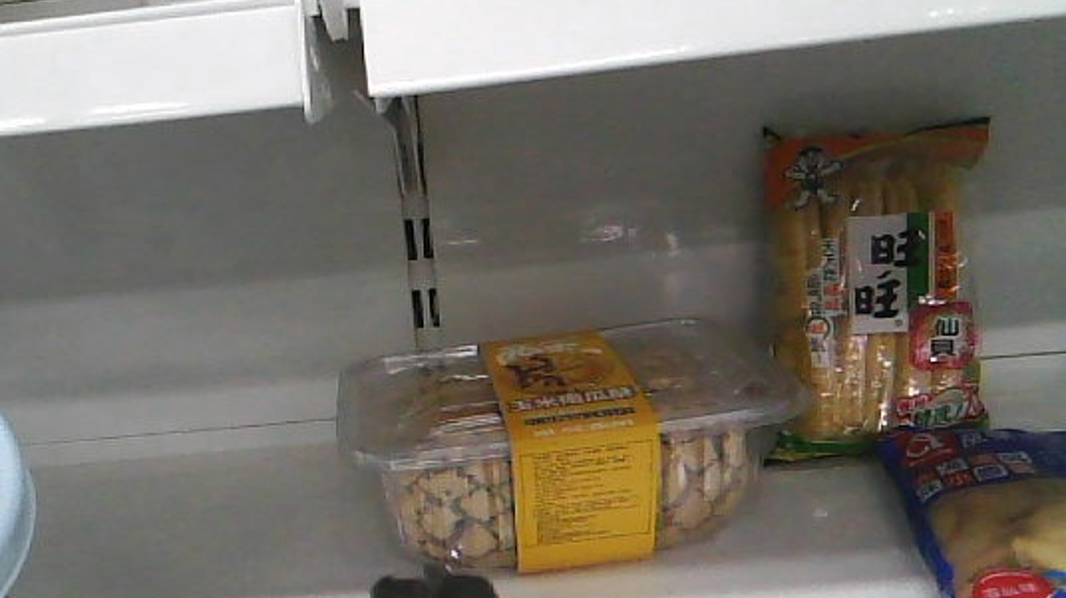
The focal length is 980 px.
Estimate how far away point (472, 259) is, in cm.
66.6
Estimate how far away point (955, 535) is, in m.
0.468
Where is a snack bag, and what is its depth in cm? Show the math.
Pixel: (874, 314)
Edges: (876, 133), (885, 429)
Size in pixels = √((885 − 876)² + (429 − 133)²) = 296 px
Real size ≈ 17.7 cm
Distance from the camera = focal length × real size / size in pixels = 980 × 17.7 / 296 = 58.6 cm
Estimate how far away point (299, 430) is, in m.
0.723
